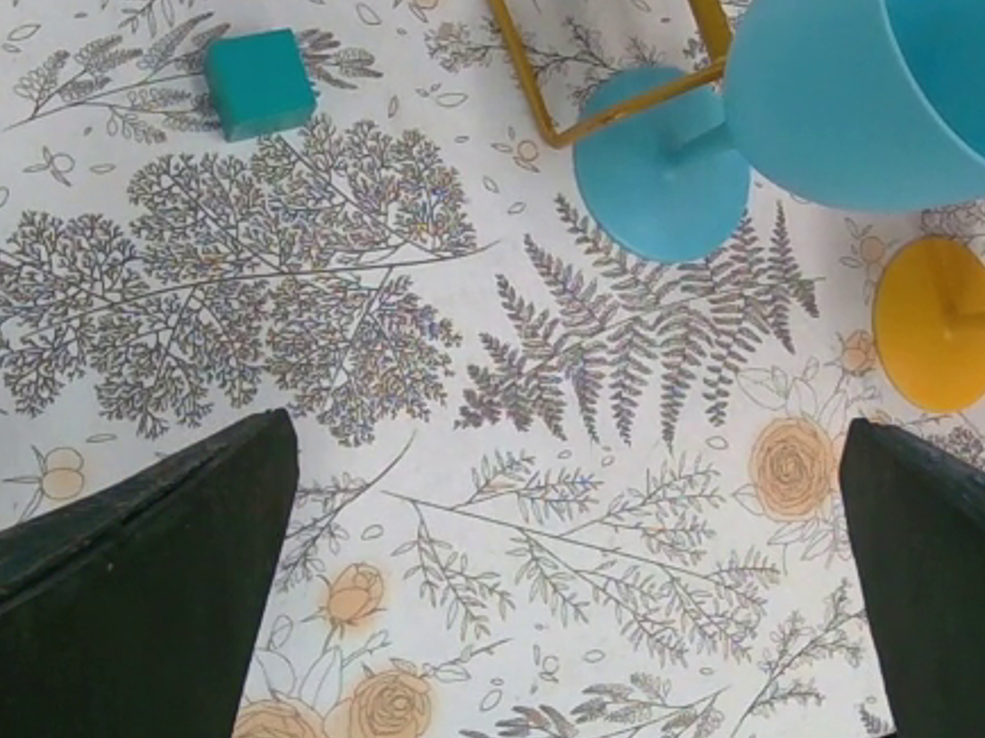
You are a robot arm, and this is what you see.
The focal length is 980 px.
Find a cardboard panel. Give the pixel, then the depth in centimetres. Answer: I'd need a view that shows the cardboard panel, and this one doesn't.
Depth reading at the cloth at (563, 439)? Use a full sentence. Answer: The picture puts the cloth at (563, 439) at a depth of 34.5 cm.
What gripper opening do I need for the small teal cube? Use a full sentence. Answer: The physical width of the small teal cube comes out to 2.9 cm.
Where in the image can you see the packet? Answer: I can't spot any packet.
